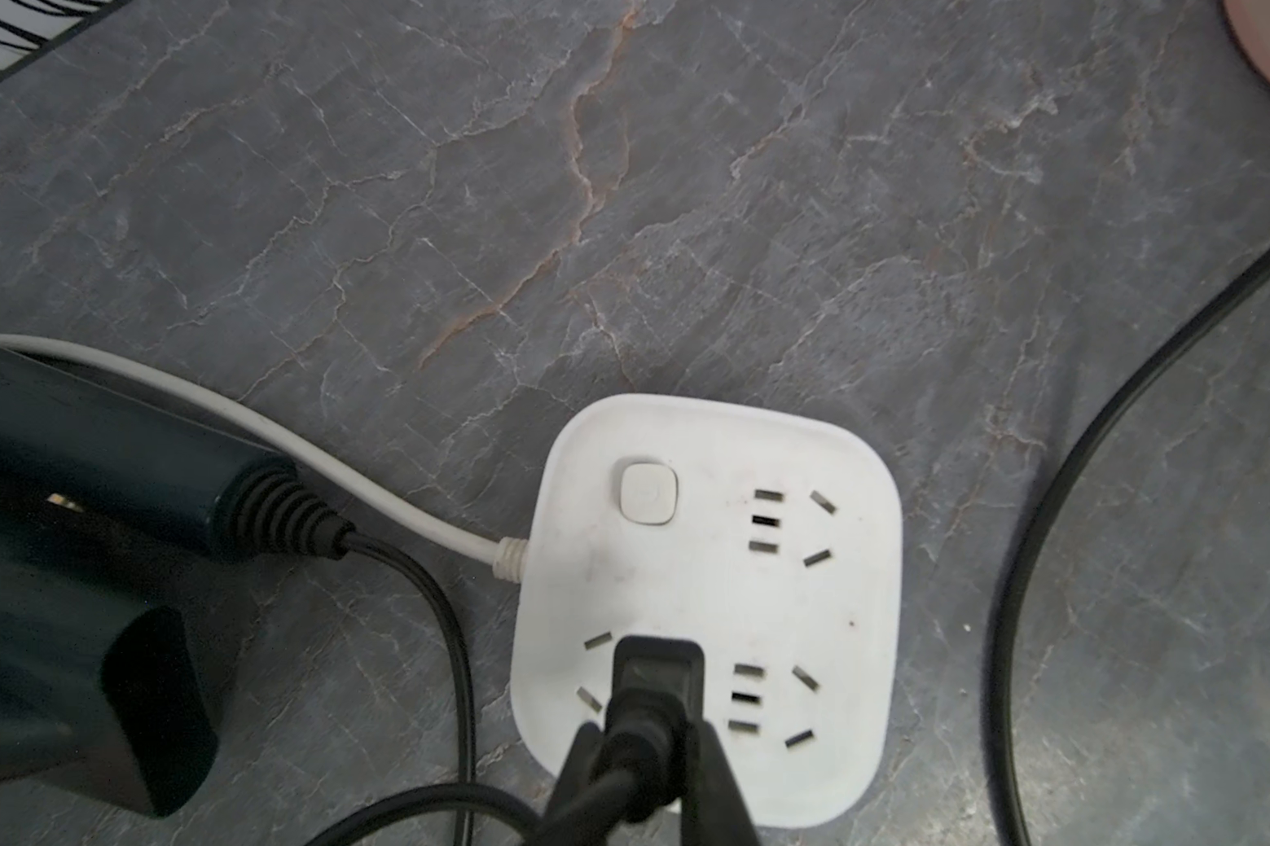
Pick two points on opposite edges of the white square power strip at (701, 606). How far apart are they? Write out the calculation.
Real size ≈ 9.8 cm
Endpoints: (520, 576), (897, 640)
Apparent size = sqrt((897 - 520)^2 + (640 - 576)^2) = 382 px
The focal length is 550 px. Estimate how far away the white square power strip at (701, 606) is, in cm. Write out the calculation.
Distance from the camera = focal length * real size / apparent size = 550 * 9.8 / 382 = 14.1 cm
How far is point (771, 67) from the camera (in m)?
0.19
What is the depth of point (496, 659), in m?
0.17
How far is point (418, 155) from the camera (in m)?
0.19
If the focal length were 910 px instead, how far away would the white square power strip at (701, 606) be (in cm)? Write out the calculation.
Distance from the camera = focal length * real size / apparent size = 910 * 9.8 / 382 = 23.3 cm
